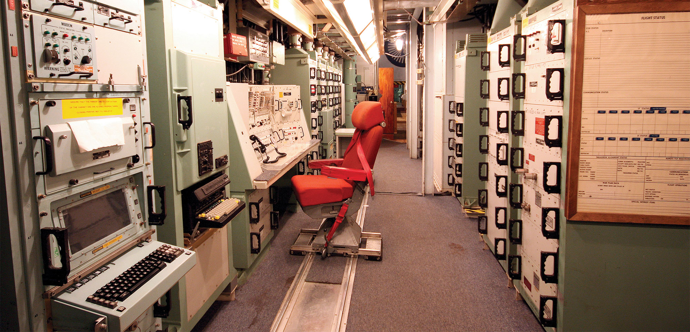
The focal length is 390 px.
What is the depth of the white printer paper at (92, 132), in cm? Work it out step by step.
Edges: (74, 136), (123, 131)
Actual size ≈ 18.4 cm
Size in pixels = √((123 - 74)² + (136 - 131)²) = 49 px
Depth = focal length × actual size / size in pixels = 390 × 18.4 / 49 = 146.4 cm
